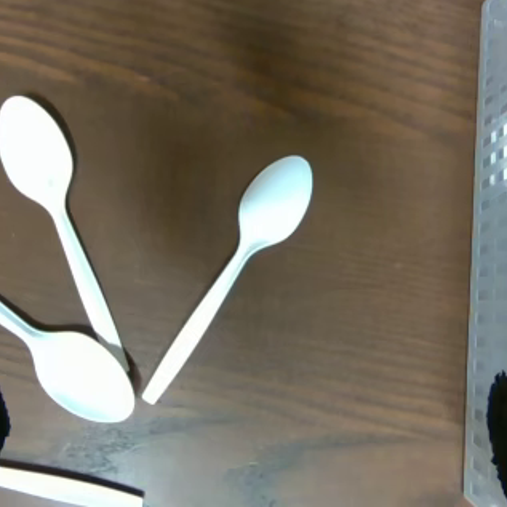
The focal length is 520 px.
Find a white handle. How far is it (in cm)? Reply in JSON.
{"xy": [195, 325], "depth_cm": 30.0}
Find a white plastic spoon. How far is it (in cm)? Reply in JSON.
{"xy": [277, 195], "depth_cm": 31.4}
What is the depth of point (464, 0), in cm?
35.2
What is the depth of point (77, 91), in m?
0.316
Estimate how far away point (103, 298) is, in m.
0.297
